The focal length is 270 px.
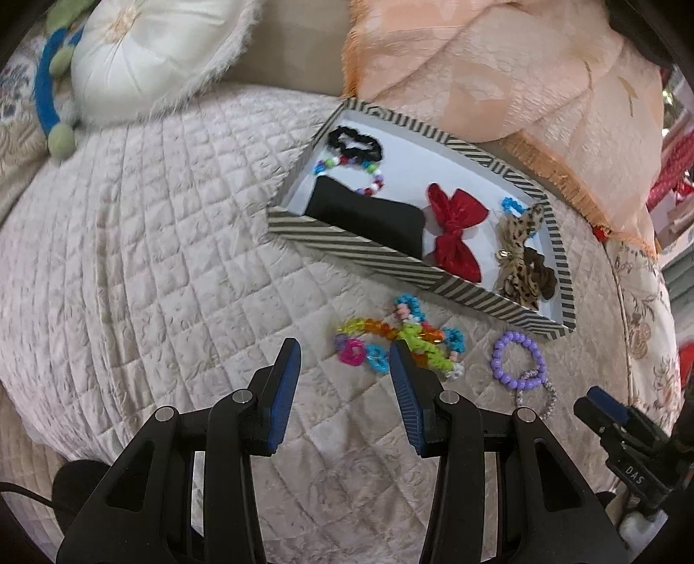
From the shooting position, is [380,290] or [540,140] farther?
[540,140]

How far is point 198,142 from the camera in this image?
26.3 cm

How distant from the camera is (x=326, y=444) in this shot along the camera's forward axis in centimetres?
15.6

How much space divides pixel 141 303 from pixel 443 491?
226mm

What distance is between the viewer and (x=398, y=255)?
195mm

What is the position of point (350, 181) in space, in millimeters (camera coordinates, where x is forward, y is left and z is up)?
(265, -7, 108)

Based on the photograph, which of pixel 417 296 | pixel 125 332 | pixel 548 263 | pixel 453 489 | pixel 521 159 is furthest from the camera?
pixel 521 159

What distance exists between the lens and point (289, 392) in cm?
9.2

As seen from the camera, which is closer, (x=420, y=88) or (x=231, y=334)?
(x=231, y=334)

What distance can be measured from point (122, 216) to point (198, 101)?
0.807ft

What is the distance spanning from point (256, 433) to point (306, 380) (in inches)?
4.40

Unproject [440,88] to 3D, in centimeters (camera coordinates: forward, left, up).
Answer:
(31.8, -15.3, 30.8)

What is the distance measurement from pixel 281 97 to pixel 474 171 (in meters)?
0.32

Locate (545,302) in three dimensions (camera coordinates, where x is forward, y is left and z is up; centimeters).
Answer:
(25.7, -24.6, -2.1)

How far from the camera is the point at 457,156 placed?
32.1 cm

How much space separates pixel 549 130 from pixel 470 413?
48.2 cm

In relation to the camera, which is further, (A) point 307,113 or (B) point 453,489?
(A) point 307,113

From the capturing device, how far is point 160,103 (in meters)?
0.25

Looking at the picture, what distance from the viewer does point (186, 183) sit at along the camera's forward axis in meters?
0.23

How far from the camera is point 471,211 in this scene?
0.829 ft

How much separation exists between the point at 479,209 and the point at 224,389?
0.29m

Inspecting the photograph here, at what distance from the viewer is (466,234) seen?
0.883 ft

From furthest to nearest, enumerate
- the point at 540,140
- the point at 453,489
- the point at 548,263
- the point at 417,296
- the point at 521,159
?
the point at 521,159 → the point at 540,140 → the point at 548,263 → the point at 417,296 → the point at 453,489
